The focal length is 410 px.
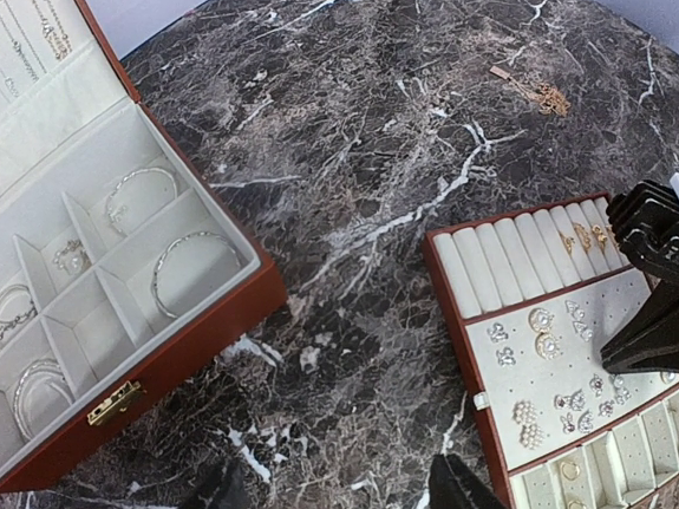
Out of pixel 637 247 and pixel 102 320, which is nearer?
pixel 637 247

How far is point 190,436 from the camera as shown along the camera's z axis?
22.0cm

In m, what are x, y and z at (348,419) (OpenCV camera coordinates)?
(0.006, 0.097, 0.224)

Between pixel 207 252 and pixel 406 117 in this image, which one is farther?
pixel 406 117

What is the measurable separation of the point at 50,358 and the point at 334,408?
208 millimetres

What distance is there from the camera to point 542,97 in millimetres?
329

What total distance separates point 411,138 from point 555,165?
0.123m

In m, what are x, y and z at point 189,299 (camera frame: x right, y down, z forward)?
(-0.098, 0.029, 0.253)

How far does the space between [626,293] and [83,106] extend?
0.404 meters

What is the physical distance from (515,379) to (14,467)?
29.2cm

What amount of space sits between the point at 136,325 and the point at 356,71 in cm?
27.8

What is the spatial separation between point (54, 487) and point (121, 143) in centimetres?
25.7

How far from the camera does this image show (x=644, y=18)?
409 mm

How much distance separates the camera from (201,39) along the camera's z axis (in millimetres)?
378

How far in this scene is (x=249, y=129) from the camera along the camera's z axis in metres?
0.317

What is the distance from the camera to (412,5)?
39.3 centimetres

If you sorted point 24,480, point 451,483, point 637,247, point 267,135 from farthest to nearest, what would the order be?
point 267,135, point 24,480, point 637,247, point 451,483

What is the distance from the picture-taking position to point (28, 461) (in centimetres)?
15.9

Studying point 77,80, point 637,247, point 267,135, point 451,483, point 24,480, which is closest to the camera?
point 451,483

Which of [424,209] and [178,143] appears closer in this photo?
[424,209]

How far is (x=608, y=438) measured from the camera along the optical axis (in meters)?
0.190

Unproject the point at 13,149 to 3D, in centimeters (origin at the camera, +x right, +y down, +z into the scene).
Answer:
(-23.6, -7.8, 22.1)

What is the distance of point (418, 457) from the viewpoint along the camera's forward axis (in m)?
0.213
